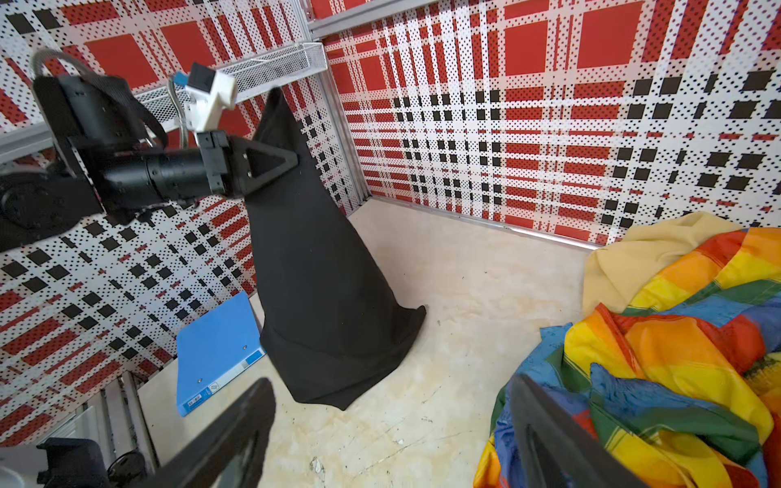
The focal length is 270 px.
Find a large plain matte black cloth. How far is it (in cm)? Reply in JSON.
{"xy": [337, 336], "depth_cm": 40.3}
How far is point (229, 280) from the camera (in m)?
0.716
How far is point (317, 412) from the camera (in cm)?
43.1
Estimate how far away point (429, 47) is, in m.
0.560
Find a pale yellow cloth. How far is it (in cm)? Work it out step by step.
Pixel: (622, 265)
Edges: (583, 299), (706, 212)
Size in pixels = sqrt((706 - 583)^2 + (299 - 212)^2) = 151 px
Physical size: about 23.1 cm
Depth = focal length * physical size / size in pixels = 270 * 23.1 / 151 = 41.3 cm
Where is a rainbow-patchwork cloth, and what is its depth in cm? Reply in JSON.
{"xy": [663, 375], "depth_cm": 30.6}
